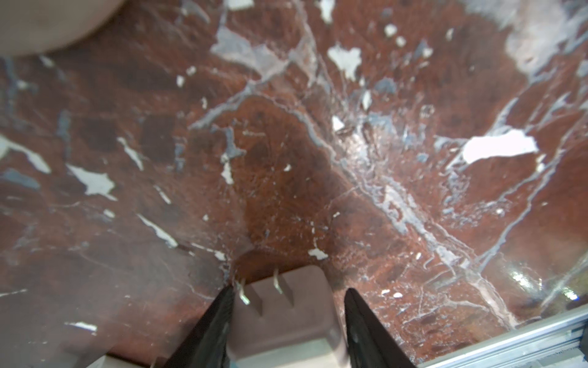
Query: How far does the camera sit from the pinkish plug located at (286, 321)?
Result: About 0.074m.
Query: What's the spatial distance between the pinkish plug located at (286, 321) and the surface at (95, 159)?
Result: About 0.079m.
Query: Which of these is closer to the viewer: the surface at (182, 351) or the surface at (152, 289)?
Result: The surface at (182, 351).
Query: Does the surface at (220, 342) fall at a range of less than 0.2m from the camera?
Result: Yes.
